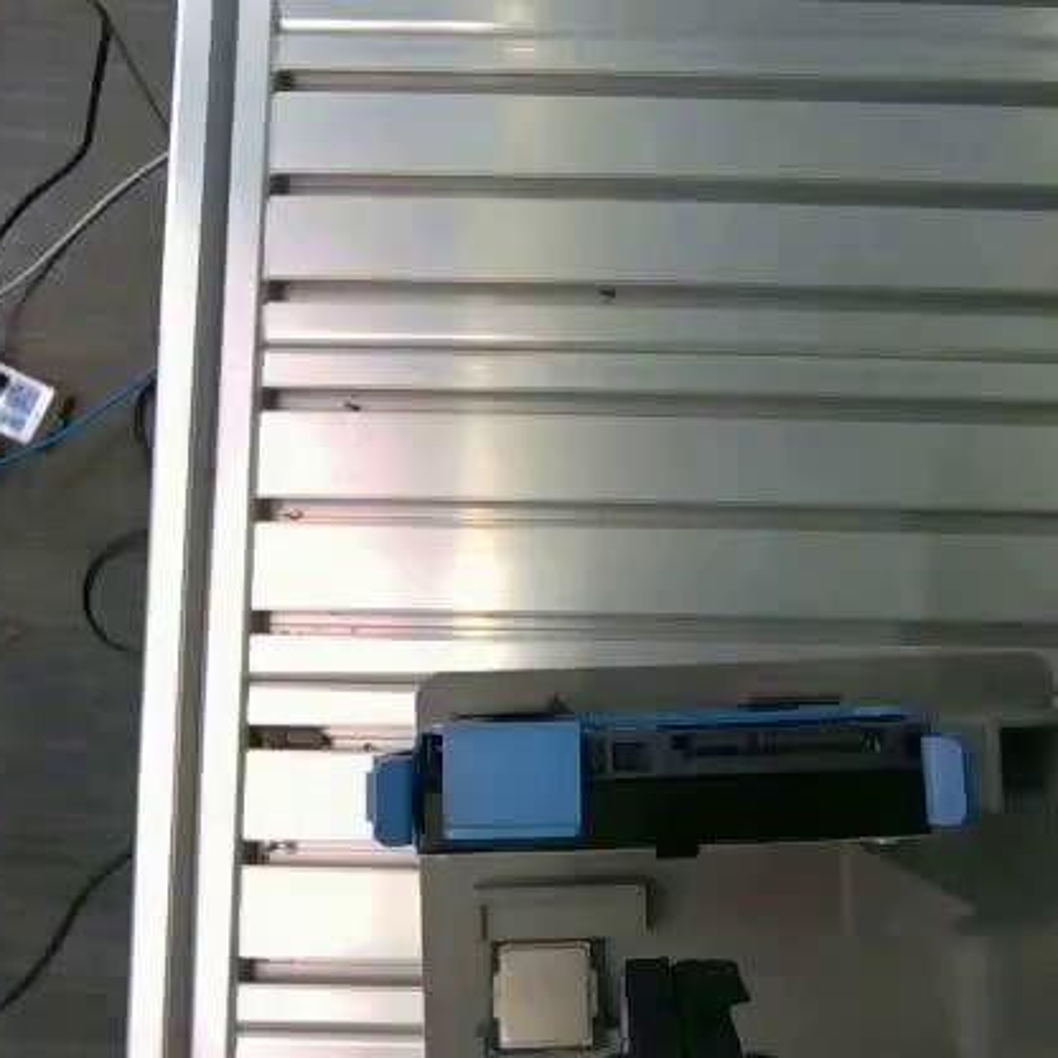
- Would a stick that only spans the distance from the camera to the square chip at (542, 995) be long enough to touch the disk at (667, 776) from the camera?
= yes
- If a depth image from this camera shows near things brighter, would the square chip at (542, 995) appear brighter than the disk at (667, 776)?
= no
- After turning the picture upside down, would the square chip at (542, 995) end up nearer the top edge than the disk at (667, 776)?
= yes
